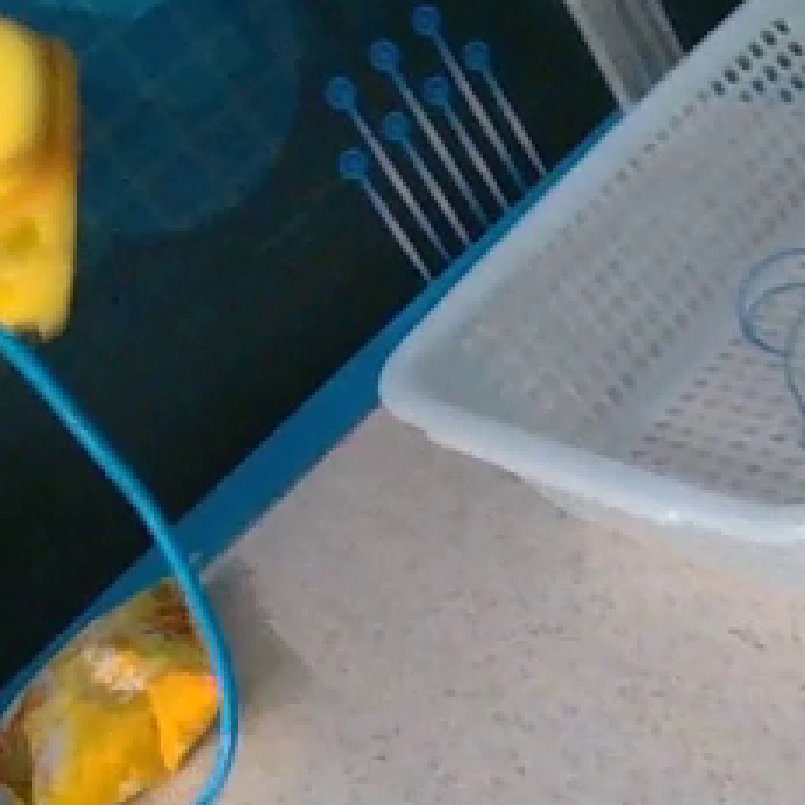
Which way should the gripper drift, left or right, to bump into the crinkled yellow packet seen at (106,729)?
a: right b: left
b: left
Would shoving the crinkled yellow packet seen at (106,729) rightward bring it closer to the middle of the picture?
a: no b: yes
b: yes
